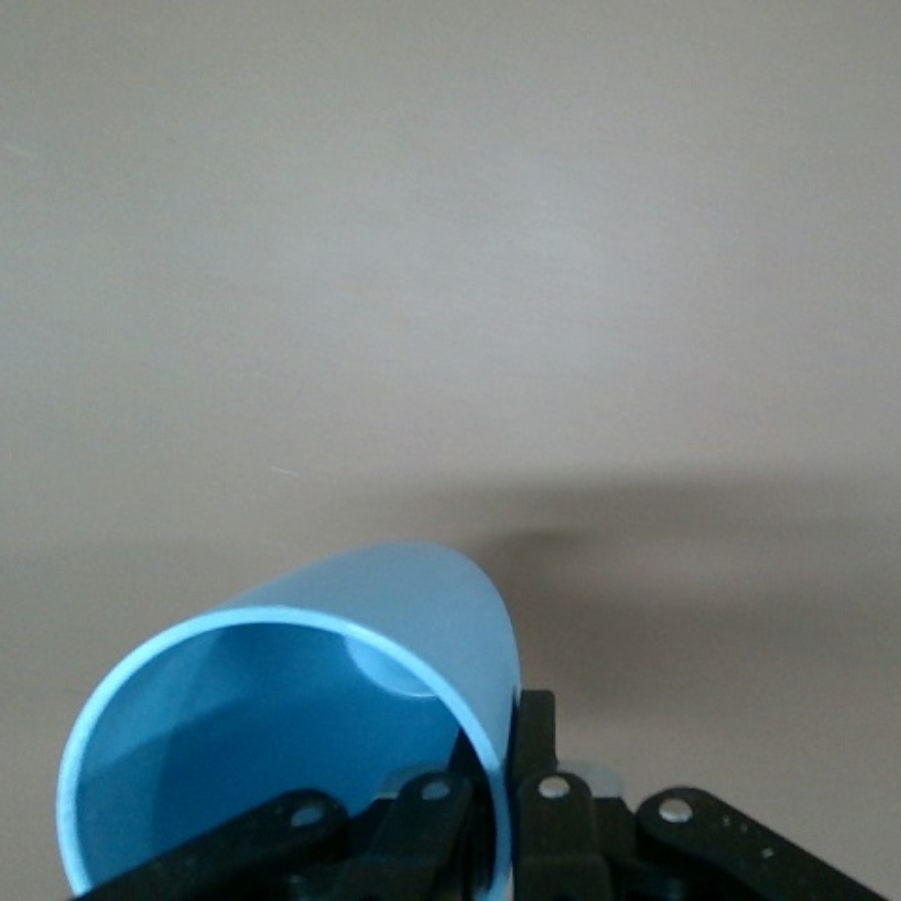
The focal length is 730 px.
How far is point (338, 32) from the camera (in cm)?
29.5
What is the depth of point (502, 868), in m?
0.129
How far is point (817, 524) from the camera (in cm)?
32.5
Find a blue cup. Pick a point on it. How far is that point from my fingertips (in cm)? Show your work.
Where the fingertips would meet: pixel (510, 733), depth ≈ 16.4 cm
Blue cup: pixel (335, 680), depth ≈ 20.3 cm
Forward = object depth − fingertip depth = 20.3 − 16.4 = 3.9 cm
Right of the fingertips ≈ -5.2 cm
Down from the fingertips ≈ 0.0 cm
Distance = √(forward² + right² + down²) = √(3.9² + (-5.2)² + 0.0²) = 6.5 cm
